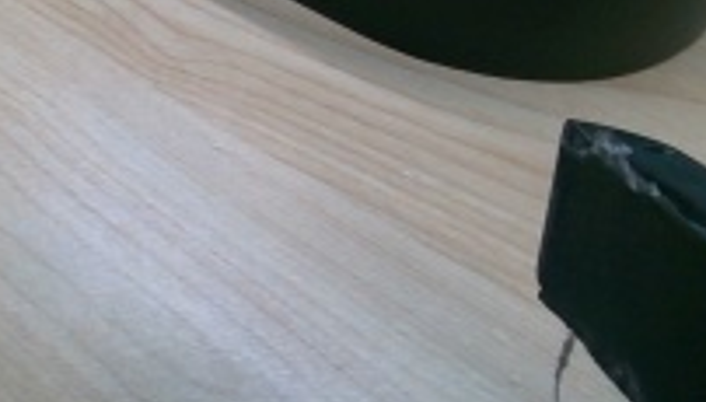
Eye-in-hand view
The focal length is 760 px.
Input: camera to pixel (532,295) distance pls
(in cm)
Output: about 15.8 centimetres
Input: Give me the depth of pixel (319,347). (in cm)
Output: about 14.0 centimetres
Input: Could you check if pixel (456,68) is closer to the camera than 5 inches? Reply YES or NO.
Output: NO
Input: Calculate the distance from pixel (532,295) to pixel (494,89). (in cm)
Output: about 5.6 centimetres
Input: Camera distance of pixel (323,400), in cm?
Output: about 13.4 centimetres
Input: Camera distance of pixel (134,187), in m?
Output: about 0.150 metres
